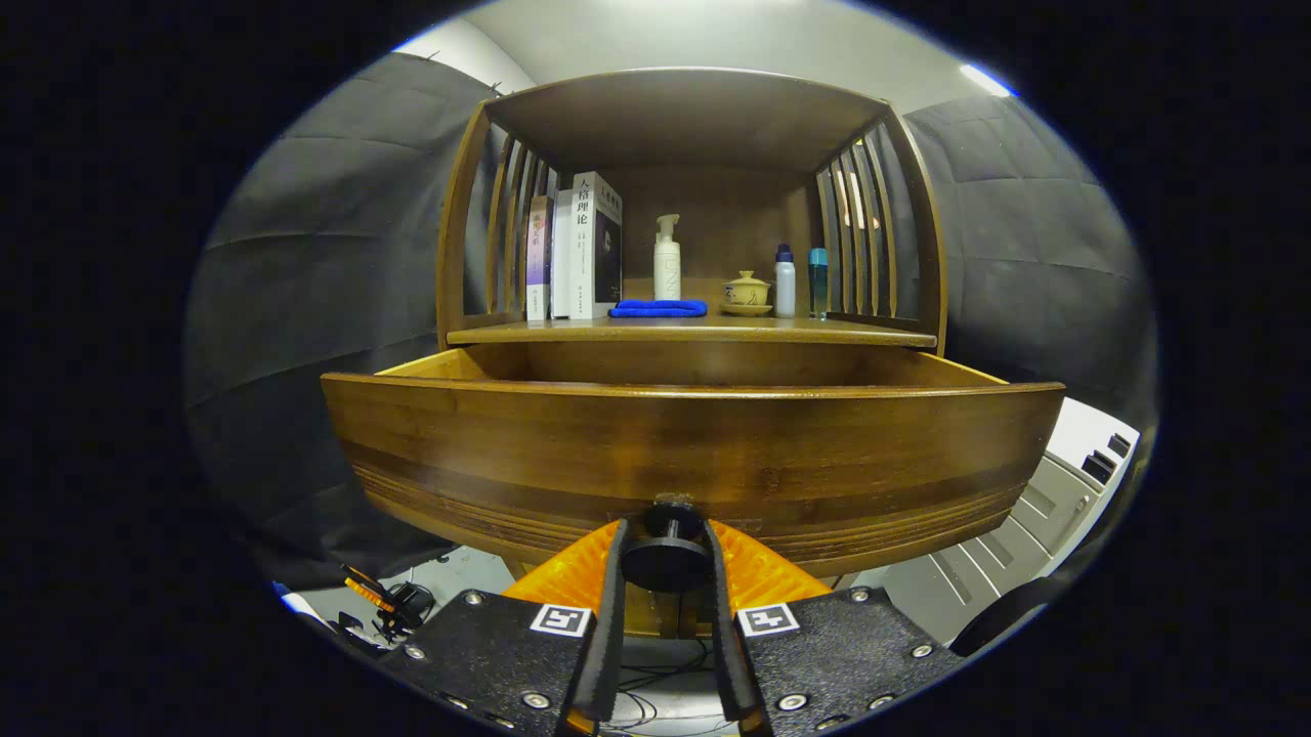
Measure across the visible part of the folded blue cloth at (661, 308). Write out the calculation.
Real size ≈ 13.9 cm
Opposite edges: (614, 308), (707, 308)
Apparent size = 707 - 614 = 93 px
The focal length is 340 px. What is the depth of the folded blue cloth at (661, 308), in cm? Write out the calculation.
Distance from the camera = focal length × real size / apparent size = 340 × 13.9 / 93 = 50.8 cm
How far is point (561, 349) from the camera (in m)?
0.407
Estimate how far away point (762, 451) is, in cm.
13.8
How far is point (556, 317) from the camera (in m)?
0.489
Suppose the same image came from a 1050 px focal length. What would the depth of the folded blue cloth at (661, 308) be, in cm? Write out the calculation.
Distance from the camera = focal length × real size / apparent size = 1050 × 13.9 / 93 = 156.9 cm
